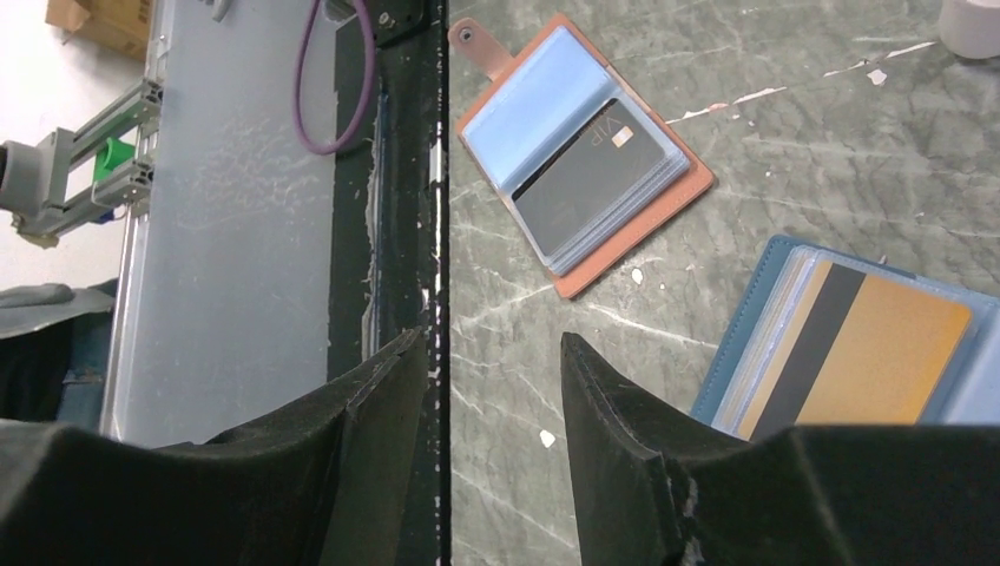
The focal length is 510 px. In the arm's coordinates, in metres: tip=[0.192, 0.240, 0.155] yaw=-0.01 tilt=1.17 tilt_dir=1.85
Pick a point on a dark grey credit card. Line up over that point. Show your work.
Dark grey credit card: pixel (602, 162)
Going straight down, the gripper lands at: (654, 365)
Offset right in the image ≈ -0.017 m
Offset up in the image ≈ 0.112 m
Image right, in the arm's axes = (cos(yaw), sin(yaw)) = (cos(-0.01), sin(-0.01)) = (1.000, -0.010)
Image up, in the arm's axes = (-sin(yaw), cos(yaw)) = (0.010, 1.000)
Move = offset right * image right + offset up * image up = -0.017 * (1.000, -0.010) + 0.112 * (0.010, 1.000) = (-0.016, 0.112) m
Goal = tip + move = (0.192, 0.240) + (-0.016, 0.112) = (0.176, 0.352) m
Length of the move = sqrt((-0.016)^2 + 0.112^2) = 0.113 m
Lined up before the move (within 0.02 m)? 0.113 >= 0.02, so no
